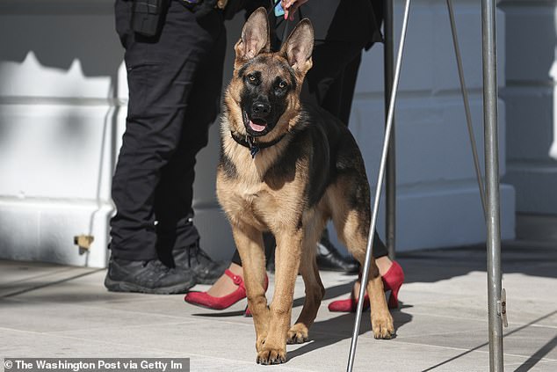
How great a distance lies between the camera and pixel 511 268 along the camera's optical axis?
15273 millimetres

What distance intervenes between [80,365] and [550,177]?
40.8ft

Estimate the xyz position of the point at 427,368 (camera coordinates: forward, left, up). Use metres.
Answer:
(9.52, -0.54, -0.66)

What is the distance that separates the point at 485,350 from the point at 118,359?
1538 millimetres

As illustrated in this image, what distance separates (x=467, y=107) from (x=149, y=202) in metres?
2.54

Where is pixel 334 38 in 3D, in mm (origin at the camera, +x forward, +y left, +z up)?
(12359, -264, 699)

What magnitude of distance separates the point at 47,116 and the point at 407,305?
3711 mm

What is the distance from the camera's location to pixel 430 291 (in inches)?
535

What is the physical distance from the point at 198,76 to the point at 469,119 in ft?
8.40

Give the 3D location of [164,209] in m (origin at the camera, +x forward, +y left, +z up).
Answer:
(13.98, 0.61, -0.13)

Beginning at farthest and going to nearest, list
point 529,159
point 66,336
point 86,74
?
point 529,159
point 86,74
point 66,336

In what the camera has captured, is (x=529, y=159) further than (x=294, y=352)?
Yes

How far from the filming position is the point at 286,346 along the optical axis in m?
10.5

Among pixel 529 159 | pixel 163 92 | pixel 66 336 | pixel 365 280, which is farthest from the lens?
pixel 529 159

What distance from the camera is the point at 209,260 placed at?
14.1 meters

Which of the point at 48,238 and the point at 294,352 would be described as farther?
the point at 48,238

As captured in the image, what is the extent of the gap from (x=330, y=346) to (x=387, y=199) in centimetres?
269

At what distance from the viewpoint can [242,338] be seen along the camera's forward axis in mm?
10766

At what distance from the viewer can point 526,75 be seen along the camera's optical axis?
71.9ft

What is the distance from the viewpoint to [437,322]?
11.7m

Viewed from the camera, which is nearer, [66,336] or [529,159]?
[66,336]

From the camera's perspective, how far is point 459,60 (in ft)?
37.3

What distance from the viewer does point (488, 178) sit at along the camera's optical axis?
8.68 m
